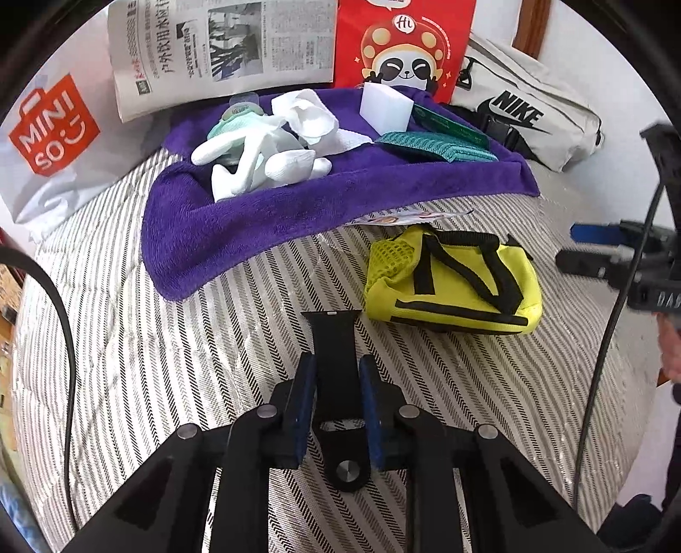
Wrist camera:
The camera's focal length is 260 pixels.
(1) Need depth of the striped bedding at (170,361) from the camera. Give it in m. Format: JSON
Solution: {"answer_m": 0.119}
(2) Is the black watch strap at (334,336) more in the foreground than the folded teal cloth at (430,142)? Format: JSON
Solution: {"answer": true}
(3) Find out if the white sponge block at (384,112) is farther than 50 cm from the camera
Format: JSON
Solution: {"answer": false}
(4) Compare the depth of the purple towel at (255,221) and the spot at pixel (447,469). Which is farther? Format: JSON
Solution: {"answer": "purple towel at (255,221)"}
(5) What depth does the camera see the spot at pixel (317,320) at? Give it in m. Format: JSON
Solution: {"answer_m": 0.136}
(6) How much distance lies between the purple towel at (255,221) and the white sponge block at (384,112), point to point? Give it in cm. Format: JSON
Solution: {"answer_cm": 19.8}
